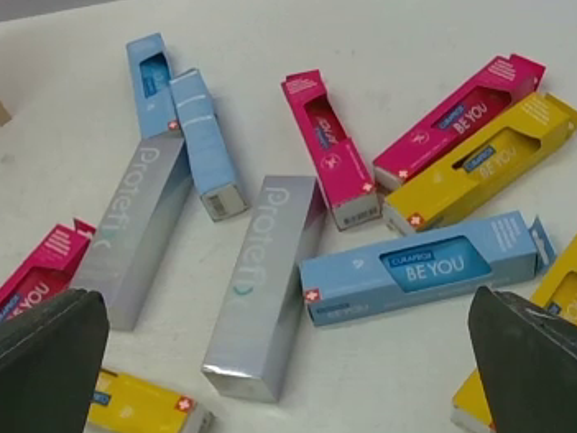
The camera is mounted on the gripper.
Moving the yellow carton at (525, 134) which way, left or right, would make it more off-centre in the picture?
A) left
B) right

B

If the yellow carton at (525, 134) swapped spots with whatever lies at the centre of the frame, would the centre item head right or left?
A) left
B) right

B

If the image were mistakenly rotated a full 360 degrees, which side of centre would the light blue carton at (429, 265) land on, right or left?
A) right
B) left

A

